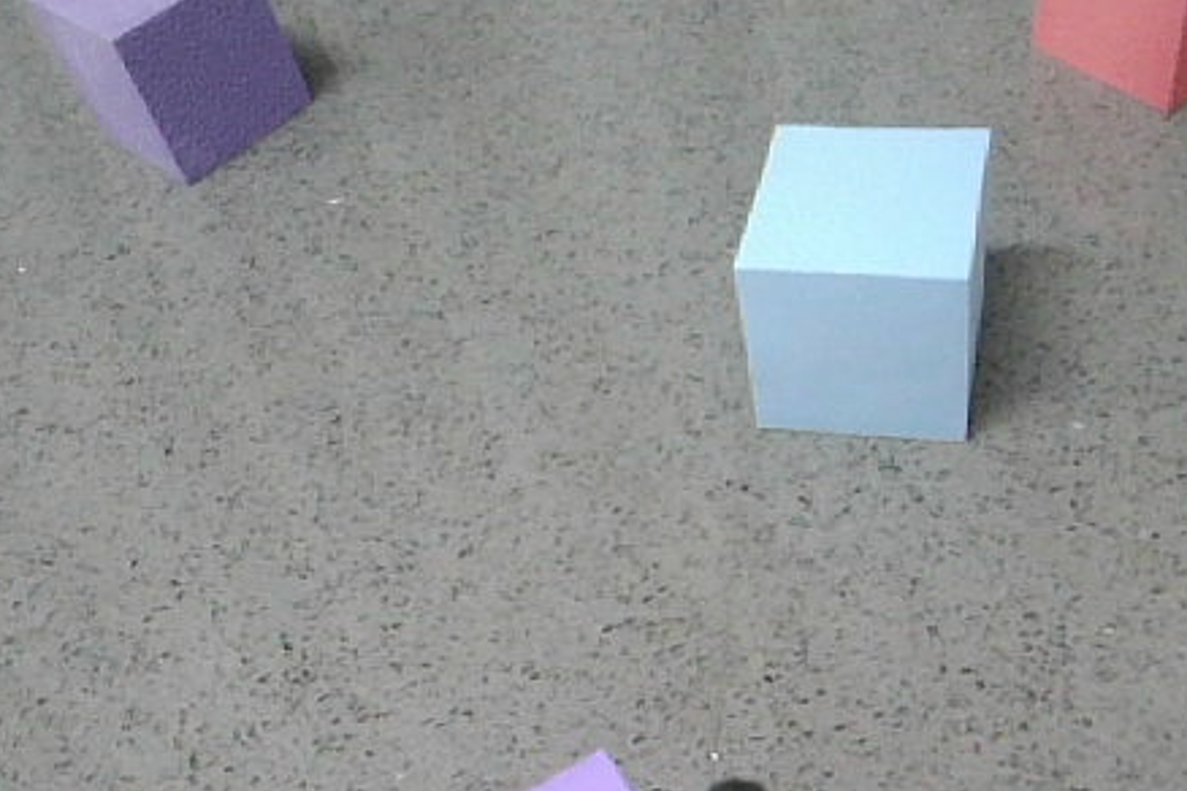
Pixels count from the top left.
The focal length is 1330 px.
(1) Toward the pink cube at <1158, 1>: must the textured blue block at <857, 261> shift left or right in the frame?
Solution: right
(2) Ignoring horizontal offset, is the pink cube at <1158, 1> down or up from the textured blue block at <857, 261> in the frame?
Solution: up
(3) Which is it in the photo: is the pink cube at <1158, 1> to the left or to the right of the lilac cube at <158, 23>?
Solution: right
(4) Picture-wise, is the lilac cube at <158, 23> up or down from the textured blue block at <857, 261>?
Solution: up
(5) The gripper's maximum opening is 150 mm. Is the textured blue block at <857, 261> narrow enough to go between the fingers? Write 1 for yes and 0 for no.
Solution: 1
